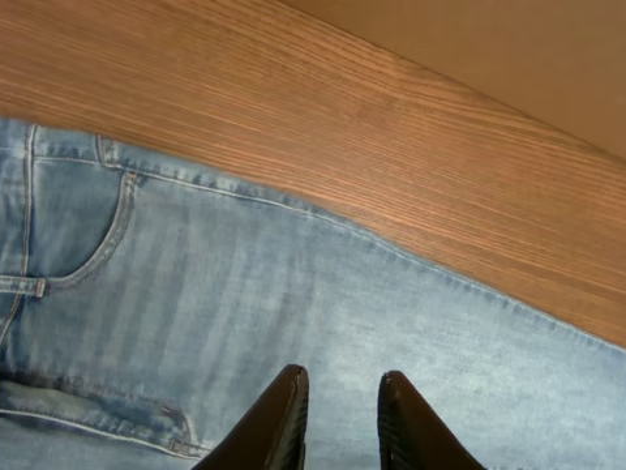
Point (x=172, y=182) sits 35.9 centimeters from the camera.
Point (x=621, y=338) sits 46.7 centimeters from the camera.
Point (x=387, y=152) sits 41.3 centimeters from the camera.
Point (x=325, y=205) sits 39.1 centimeters from the camera.
